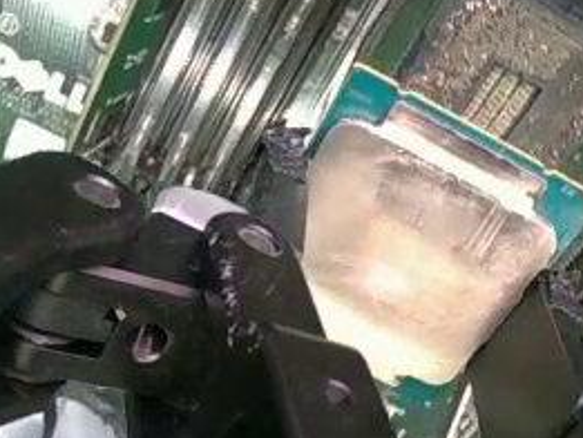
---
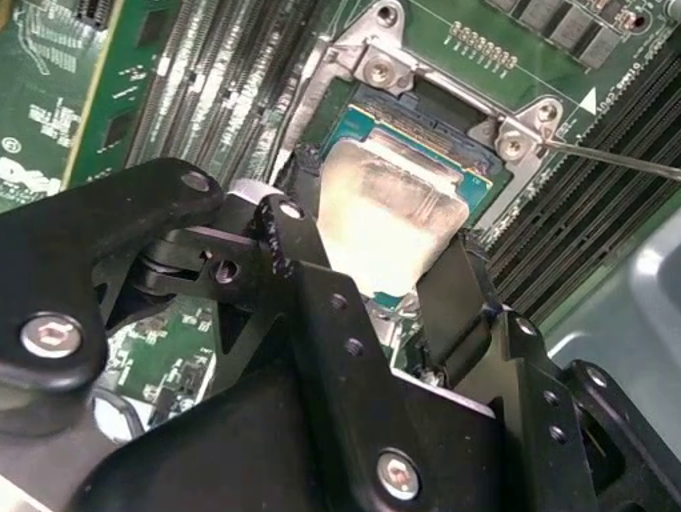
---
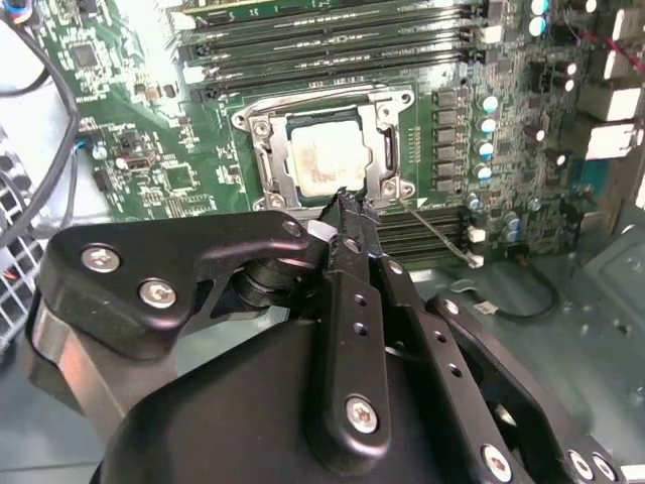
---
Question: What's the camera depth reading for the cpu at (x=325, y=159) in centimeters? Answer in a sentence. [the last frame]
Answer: Measured from the camera, the cpu at (x=325, y=159) is 23 cm away.

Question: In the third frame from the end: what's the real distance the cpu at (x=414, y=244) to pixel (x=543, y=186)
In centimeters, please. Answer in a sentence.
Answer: The straight-line distance between the cpu at (x=414, y=244) and pixel (x=543, y=186) is 2 cm.

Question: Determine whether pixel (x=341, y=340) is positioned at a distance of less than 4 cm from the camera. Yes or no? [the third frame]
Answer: no

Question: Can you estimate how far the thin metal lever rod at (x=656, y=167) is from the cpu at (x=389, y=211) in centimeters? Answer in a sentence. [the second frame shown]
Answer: Measured point to point, the cpu at (x=389, y=211) and the thin metal lever rod at (x=656, y=167) are 6 cm apart.

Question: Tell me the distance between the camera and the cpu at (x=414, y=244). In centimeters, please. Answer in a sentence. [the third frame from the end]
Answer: The depth at the cpu at (x=414, y=244) is 14 cm.

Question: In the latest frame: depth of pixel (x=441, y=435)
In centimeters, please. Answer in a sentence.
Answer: The distance from the camera to pixel (x=441, y=435) comes out to 7 cm.

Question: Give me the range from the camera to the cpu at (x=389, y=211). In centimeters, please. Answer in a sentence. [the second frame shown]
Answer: The cpu at (x=389, y=211) is at a depth of 15 cm.

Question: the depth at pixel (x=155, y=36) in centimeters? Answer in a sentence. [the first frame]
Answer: The camera is separated from pixel (x=155, y=36) by 20 cm.

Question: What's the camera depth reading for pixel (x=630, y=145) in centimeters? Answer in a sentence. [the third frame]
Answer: Measured from the camera, pixel (x=630, y=145) is 21 cm away.

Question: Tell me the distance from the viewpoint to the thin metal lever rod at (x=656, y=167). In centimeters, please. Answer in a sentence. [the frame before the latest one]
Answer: The estimated depth of the thin metal lever rod at (x=656, y=167) from the camera is 12 cm.

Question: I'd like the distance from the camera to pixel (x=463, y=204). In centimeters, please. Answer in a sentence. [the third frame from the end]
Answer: Pixel (x=463, y=204) lies at roughly 14 cm from the camera.

